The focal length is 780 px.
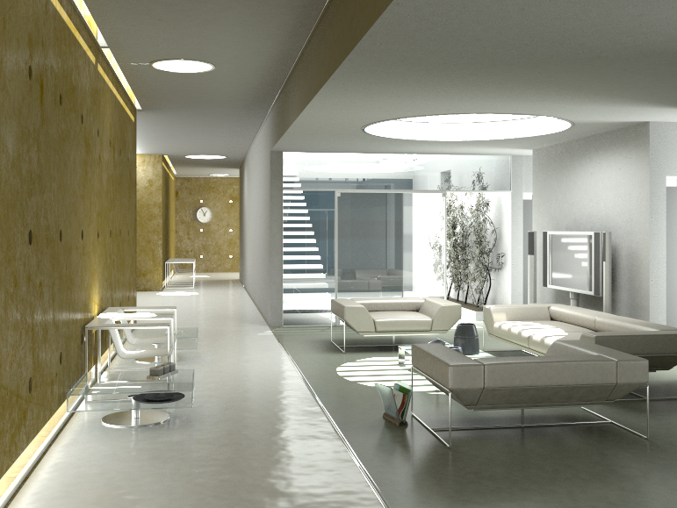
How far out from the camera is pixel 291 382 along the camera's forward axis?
767cm

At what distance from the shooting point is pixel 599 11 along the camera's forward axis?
427 cm

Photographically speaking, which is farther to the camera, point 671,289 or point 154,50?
point 671,289

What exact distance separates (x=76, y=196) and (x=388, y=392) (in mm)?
2998

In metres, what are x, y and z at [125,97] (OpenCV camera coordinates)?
(-2.81, -2.06, 10.15)

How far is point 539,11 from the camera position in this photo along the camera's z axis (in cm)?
427

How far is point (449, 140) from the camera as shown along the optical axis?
10465 mm

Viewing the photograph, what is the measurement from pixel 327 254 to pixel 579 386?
6.93 metres

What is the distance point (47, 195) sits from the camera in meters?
5.22

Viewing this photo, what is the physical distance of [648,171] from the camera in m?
8.70

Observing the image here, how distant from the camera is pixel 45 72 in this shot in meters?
5.11

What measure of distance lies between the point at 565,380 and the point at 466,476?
1.17 metres

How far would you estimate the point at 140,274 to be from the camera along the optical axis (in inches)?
733

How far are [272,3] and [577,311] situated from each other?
16.1 feet

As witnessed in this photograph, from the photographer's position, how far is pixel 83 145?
6.74 metres

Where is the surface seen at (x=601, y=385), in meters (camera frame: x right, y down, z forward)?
(1.85, 0.93, 5.54)

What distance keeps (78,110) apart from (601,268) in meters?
6.20

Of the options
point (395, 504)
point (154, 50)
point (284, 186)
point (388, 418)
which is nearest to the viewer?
point (395, 504)

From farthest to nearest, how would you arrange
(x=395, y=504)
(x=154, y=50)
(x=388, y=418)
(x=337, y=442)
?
(x=154, y=50)
(x=388, y=418)
(x=337, y=442)
(x=395, y=504)

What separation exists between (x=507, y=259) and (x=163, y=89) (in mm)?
6162

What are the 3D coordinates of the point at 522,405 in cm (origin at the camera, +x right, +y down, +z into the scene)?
(132, 108, 563)

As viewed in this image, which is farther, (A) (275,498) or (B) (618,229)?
(B) (618,229)

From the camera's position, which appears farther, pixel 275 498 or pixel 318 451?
pixel 318 451
